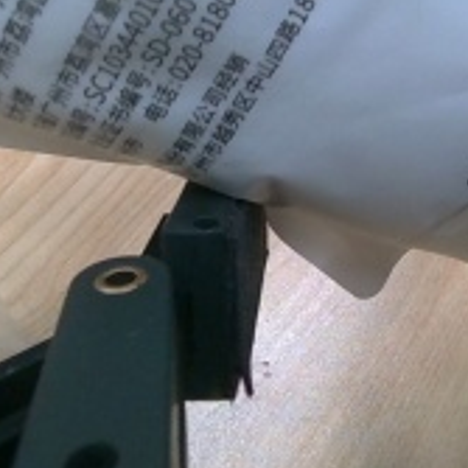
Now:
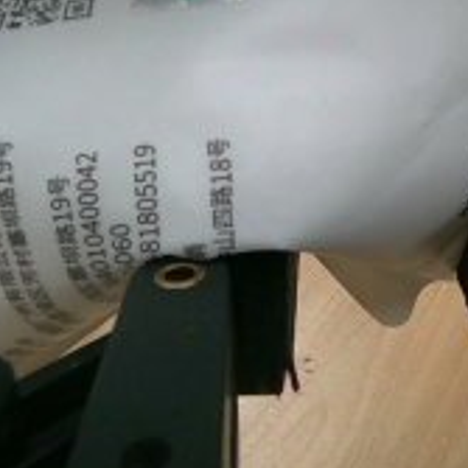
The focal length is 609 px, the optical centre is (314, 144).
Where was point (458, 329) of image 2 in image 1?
hidden
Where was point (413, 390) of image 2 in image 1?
hidden
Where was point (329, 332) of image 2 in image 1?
hidden
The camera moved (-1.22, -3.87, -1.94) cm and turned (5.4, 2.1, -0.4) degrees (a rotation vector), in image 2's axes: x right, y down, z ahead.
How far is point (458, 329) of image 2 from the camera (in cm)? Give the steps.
In image 1: hidden, so can't triangulate
Depth by eye: about 23.1 cm
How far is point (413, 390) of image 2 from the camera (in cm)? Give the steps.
In image 1: hidden, so can't triangulate
Depth by eye: about 21.0 cm
